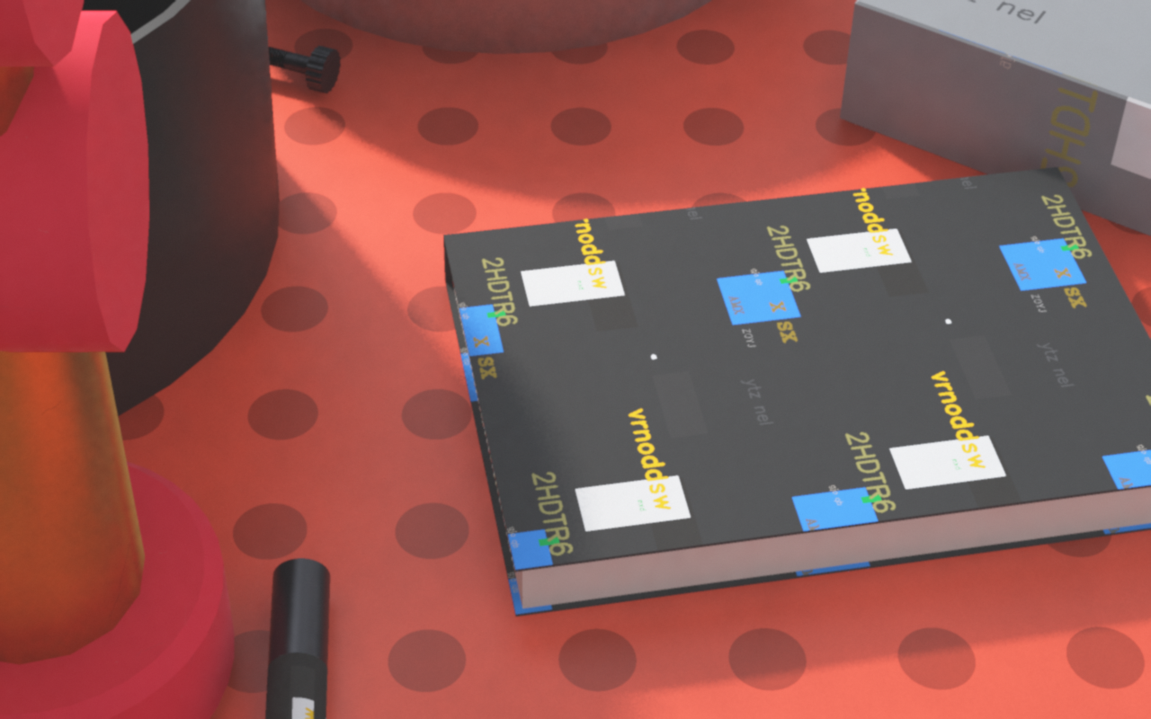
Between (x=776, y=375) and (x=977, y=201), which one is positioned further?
(x=977, y=201)

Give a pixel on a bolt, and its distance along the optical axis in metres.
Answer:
[311, 66], 0.674 metres

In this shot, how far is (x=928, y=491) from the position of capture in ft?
1.78

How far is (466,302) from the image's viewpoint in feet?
1.93

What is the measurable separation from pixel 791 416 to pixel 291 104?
21.2cm

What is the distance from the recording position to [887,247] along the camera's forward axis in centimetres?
60.8

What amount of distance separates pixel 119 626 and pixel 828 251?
23.1cm

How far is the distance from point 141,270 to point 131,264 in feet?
0.04

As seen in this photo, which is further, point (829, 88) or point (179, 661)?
point (829, 88)

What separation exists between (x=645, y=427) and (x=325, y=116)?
0.592ft

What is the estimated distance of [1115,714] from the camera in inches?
20.33

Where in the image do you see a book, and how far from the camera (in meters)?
(799,386), 0.568 meters

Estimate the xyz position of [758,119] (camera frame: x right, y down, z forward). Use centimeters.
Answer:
(5.8, -7.6, 67.8)

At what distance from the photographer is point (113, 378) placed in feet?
1.87

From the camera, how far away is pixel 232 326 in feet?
1.99

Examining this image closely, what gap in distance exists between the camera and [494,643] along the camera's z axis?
52.9 centimetres

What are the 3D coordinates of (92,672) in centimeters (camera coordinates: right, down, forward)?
(-10.8, 7.0, 47.7)

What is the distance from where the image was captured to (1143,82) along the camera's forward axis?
2.034 feet

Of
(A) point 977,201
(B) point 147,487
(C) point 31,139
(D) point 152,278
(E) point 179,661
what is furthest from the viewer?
(A) point 977,201
